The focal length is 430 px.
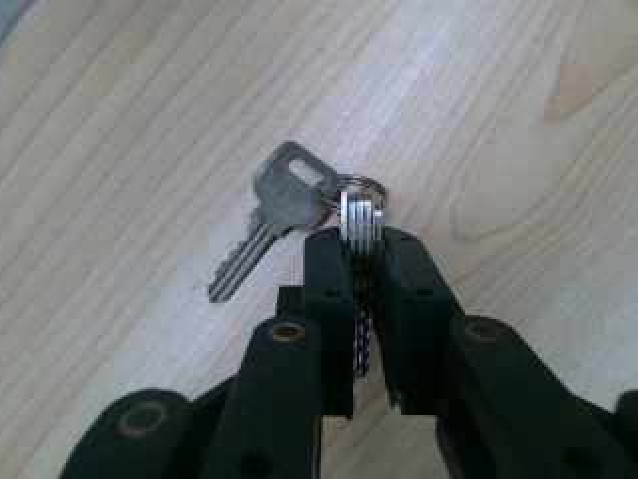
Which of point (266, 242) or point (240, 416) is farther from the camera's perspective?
point (266, 242)

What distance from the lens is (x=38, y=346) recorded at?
131 mm

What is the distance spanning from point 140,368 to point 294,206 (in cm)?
6.7

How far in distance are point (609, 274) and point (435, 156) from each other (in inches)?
2.23

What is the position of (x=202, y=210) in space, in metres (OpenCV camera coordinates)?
(-0.035, -0.009, 0.129)

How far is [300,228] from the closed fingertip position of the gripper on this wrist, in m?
0.02

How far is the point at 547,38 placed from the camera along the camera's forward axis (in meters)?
0.12

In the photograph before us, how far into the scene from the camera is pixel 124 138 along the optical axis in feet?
0.43

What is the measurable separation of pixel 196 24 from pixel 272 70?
2.9cm

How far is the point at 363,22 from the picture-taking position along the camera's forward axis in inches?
5.03

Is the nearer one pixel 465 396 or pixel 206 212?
pixel 465 396

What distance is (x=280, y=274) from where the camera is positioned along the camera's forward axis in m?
0.13

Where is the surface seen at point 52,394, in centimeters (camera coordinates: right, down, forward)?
(-8.1, 4.7, 13.0)

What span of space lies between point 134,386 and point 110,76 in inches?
3.76

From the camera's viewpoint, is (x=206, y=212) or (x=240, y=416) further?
(x=206, y=212)

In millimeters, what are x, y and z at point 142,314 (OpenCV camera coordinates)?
(-53, 22, 129)

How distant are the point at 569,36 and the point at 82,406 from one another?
17.9cm

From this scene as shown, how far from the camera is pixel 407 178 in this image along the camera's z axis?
12.4cm

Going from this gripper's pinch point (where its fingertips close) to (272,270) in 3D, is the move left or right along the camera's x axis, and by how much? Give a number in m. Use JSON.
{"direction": "left", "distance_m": 0.022}

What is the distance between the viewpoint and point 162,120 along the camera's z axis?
131 mm

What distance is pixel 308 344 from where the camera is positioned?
0.231ft

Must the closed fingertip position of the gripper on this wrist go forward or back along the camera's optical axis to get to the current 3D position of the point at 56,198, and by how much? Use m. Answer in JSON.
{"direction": "forward", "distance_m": 0.020}

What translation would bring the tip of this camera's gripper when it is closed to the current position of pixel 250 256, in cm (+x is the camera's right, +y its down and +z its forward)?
(-2.8, -0.3, 1.3)

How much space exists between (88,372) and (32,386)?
0.062 feet

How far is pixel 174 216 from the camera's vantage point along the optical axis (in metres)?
0.13
